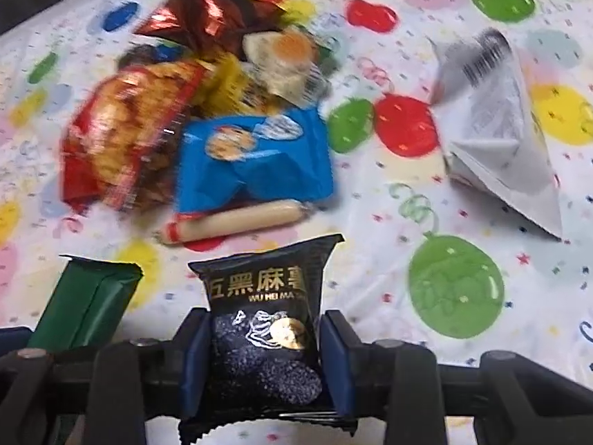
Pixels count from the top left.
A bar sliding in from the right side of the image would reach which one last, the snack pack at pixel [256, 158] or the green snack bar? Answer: The green snack bar.
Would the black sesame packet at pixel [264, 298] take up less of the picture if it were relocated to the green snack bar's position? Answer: Yes.
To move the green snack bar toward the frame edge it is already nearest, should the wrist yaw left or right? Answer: Right.
